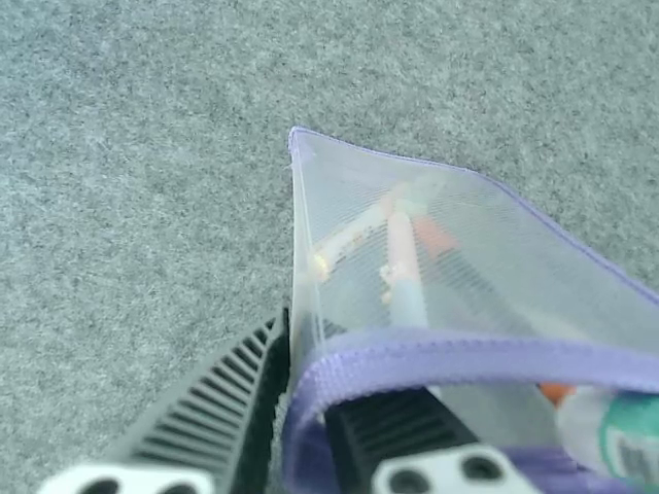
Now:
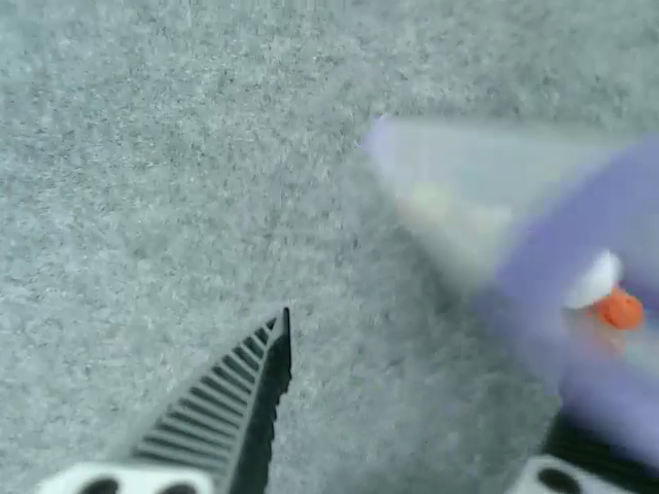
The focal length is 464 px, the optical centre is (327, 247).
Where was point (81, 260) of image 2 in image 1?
[100, 179]
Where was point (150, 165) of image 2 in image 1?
[190, 113]
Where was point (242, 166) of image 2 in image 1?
[273, 138]
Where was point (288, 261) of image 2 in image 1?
[293, 233]
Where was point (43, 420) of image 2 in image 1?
[16, 318]
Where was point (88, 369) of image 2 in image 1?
[76, 280]
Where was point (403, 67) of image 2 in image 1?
[432, 98]
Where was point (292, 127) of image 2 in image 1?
[327, 118]
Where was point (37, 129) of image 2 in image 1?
[94, 50]
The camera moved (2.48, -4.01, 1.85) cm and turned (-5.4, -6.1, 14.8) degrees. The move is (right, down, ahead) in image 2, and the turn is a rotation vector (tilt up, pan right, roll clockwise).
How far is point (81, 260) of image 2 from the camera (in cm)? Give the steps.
Match in image 1: (100, 179)
Lens distortion: small
Without the rotation = (100, 179) rotated by (5.4, 6.1, -14.8) degrees = (141, 191)
Parallax in y = 191 - 260 = -69 px
Pixels from centre = 191 - 247 = -56 px
Depth = (focal length * move down - pixels from centre * move ahead) / parallax = (464 * (-4.01) - (-56) * 1.85) / (-69) = (-1860.64 - (-103.6)) / (-69) = -1757.04 / (-69) = 25.5 cm
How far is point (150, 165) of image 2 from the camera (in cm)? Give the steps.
Match in image 1: (190, 113)
Lens distortion: small
Without the rotation = (190, 113) rotated by (5.4, 6.1, -14.8) degrees = (204, 103)
Parallax in y = 103 - 165 = -62 px
Pixels from centre = 103 - 247 = -144 px
Depth = (focal length * move down - pixels from centre * move ahead) / parallax = (464 * (-4.01) - (-144) * 1.85) / (-62) = (-1860.64 - (-266.4)) / (-62) = -1594.24 / (-62) = 25.7 cm
